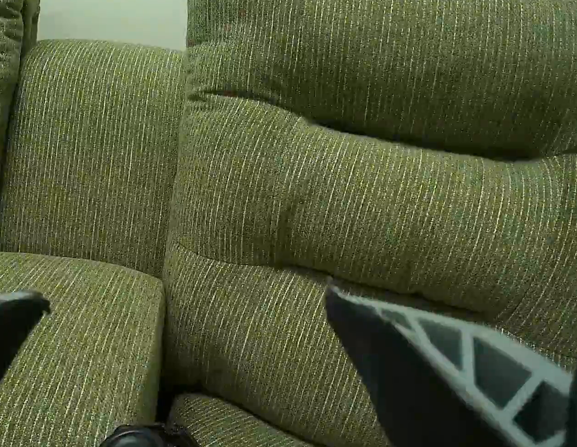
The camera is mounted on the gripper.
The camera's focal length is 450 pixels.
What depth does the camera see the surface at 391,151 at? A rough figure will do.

About 596 millimeters

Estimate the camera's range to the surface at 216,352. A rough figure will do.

About 620 millimeters

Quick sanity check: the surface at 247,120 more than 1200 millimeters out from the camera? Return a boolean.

False

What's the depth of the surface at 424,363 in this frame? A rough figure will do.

About 84 millimeters

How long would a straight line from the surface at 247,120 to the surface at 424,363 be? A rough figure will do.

About 539 millimeters

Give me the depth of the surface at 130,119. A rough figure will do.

About 679 millimeters

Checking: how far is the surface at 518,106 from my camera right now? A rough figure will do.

About 552 millimeters

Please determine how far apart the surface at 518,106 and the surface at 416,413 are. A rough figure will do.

About 557 millimeters

